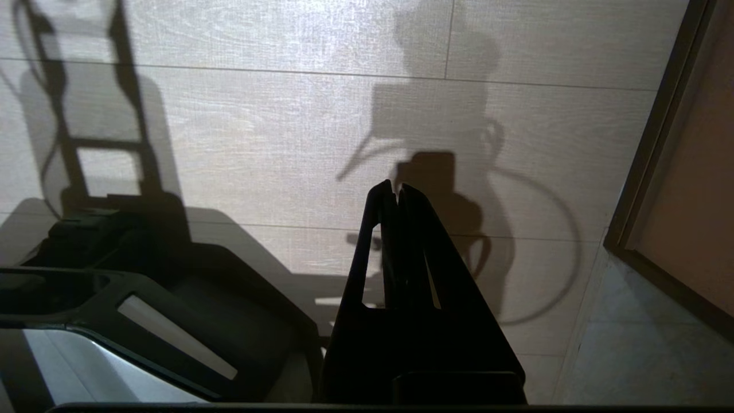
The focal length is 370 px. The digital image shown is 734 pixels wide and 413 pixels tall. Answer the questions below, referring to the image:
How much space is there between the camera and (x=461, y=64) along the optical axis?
0.418 meters

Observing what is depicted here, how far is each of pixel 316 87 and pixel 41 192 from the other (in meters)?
0.389

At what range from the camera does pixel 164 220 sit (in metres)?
0.496

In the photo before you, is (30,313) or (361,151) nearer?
(30,313)

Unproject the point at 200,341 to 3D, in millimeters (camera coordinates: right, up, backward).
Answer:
(-150, -121, -330)

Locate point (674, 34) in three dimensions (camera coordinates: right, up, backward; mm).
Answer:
(335, 188, -404)

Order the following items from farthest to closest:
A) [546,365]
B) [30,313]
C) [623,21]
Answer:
[546,365]
[623,21]
[30,313]

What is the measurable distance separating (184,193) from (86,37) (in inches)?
7.84

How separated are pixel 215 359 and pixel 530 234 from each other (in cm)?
39.9

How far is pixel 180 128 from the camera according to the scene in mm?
450

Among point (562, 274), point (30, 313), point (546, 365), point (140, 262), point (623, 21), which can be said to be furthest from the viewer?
point (546, 365)

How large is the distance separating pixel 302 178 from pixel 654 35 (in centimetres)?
43.1

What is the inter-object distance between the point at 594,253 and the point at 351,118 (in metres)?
0.375

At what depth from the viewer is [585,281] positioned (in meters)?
0.519

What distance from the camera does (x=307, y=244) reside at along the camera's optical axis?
19.88 inches

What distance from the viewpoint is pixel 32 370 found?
276 millimetres

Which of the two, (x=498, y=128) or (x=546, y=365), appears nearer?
(x=498, y=128)

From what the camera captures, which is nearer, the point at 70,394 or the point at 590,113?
the point at 70,394

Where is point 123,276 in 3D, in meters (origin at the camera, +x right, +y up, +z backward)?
(-0.217, -0.062, -0.327)

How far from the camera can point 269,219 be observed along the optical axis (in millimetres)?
493

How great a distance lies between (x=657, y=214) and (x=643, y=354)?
0.281m

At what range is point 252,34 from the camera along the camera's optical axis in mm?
410

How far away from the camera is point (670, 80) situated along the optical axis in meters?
0.411
